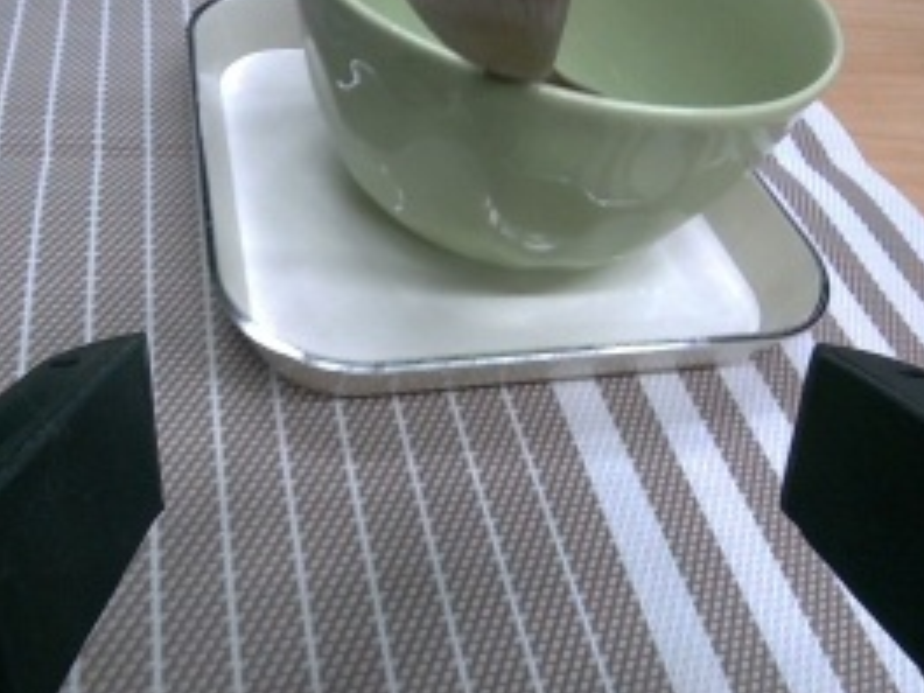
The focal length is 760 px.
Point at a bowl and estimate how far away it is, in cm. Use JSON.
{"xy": [533, 173], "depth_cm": 14.7}
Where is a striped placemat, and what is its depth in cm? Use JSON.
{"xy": [488, 575], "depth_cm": 14.5}
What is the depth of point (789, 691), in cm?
14.0
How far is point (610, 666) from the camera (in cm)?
13.8
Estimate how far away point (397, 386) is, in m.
0.16
